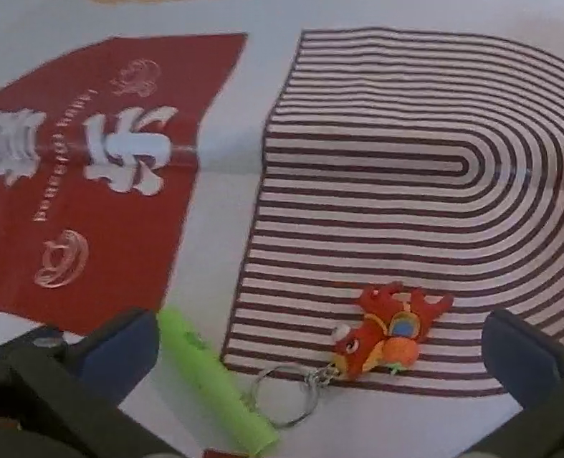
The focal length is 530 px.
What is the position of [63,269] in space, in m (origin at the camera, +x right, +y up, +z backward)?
(-0.122, -0.024, -0.280)

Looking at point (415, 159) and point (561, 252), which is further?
point (415, 159)

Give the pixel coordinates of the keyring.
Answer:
[385, 332]

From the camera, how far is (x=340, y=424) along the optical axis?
21.8 cm

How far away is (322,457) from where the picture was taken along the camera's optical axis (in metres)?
0.213

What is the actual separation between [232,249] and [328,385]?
8.4 centimetres

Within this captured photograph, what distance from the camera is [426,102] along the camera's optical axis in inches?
10.72

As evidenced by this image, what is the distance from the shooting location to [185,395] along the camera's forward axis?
23.9 cm

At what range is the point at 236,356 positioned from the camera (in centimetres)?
24.3

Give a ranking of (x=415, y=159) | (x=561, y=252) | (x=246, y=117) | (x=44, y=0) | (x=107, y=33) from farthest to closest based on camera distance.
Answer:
1. (x=44, y=0)
2. (x=107, y=33)
3. (x=246, y=117)
4. (x=415, y=159)
5. (x=561, y=252)

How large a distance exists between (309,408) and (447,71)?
19.8 cm

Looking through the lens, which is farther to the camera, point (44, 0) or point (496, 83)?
point (44, 0)

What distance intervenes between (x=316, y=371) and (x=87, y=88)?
0.789 feet

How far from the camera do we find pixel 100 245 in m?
0.283

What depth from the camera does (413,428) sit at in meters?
0.210

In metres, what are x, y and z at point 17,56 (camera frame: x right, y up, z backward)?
(-0.222, 0.137, -0.387)

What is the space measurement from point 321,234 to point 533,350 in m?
0.165

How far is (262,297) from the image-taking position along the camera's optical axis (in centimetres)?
25.2
